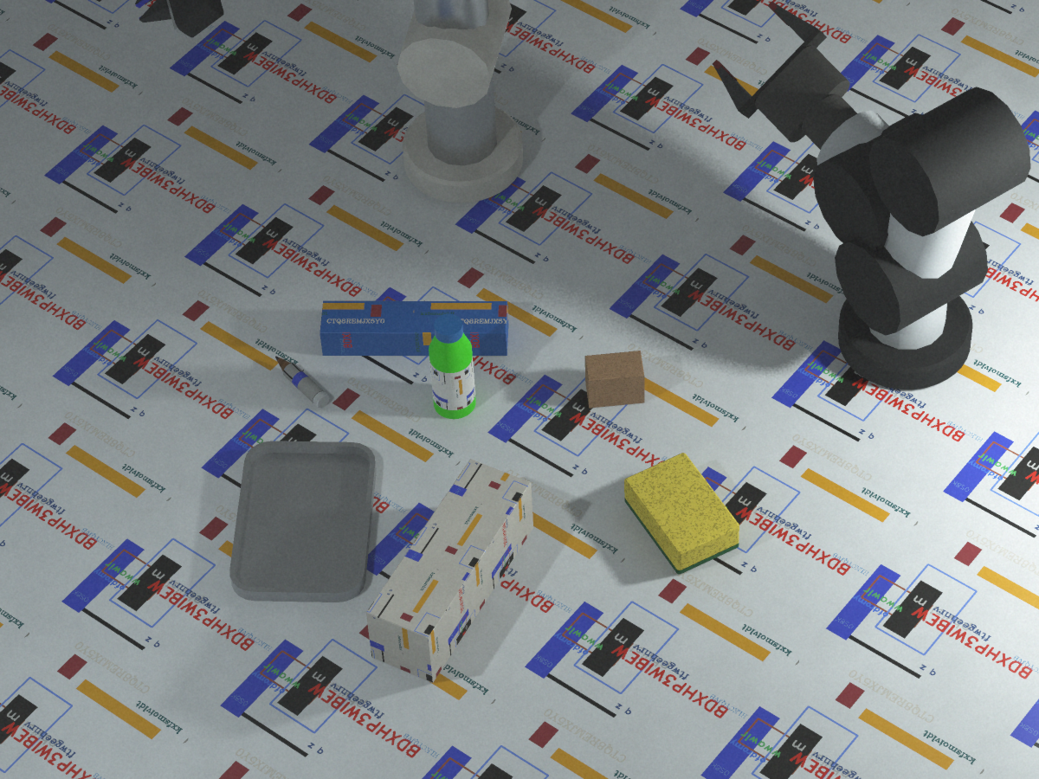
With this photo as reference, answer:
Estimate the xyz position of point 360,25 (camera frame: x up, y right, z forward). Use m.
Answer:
(0.438, -0.191, 3.731)

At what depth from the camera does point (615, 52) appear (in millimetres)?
3685

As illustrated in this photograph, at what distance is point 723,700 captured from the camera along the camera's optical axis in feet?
10.13

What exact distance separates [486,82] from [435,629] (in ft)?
2.17

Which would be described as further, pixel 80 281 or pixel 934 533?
pixel 80 281

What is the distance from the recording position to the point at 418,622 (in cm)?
306.5

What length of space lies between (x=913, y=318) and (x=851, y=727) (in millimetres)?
459

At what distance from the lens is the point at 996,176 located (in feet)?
10.11

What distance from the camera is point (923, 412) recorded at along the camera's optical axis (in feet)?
10.87

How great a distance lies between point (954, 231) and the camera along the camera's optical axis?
315.6 cm

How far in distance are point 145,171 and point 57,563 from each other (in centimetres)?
56.6

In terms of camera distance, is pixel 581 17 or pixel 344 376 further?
pixel 581 17

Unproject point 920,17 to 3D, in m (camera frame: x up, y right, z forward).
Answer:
(0.444, 0.479, 3.704)

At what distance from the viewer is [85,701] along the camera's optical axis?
311.4 centimetres

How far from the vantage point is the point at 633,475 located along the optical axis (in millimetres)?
3227

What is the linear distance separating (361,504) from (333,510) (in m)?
0.03

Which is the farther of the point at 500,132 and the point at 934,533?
the point at 500,132
